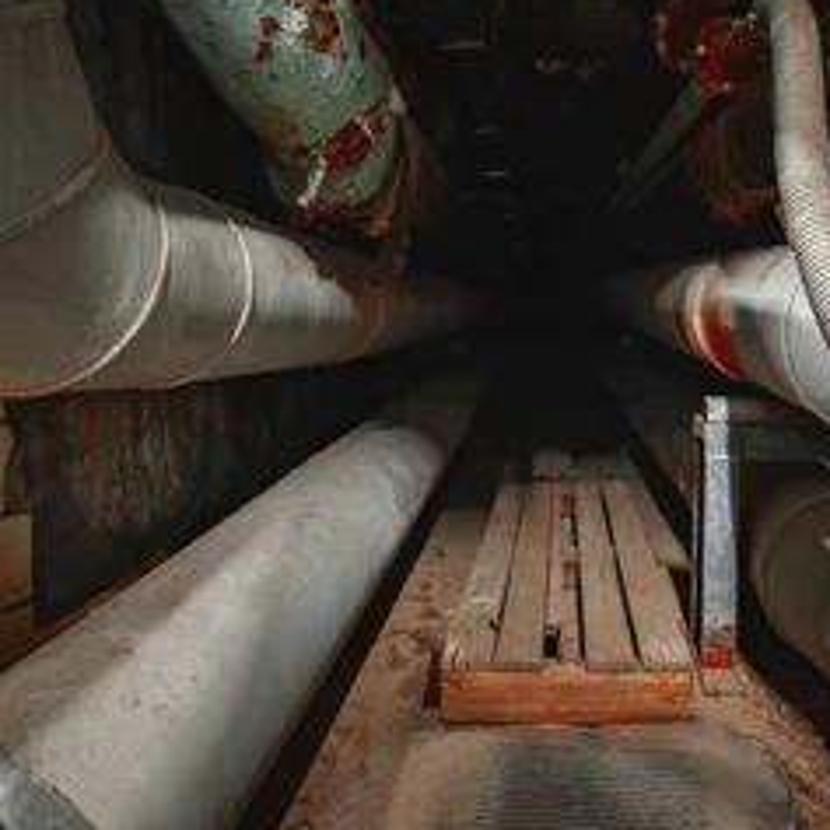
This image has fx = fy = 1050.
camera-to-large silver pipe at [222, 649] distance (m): 1.87
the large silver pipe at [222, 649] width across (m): 0.36
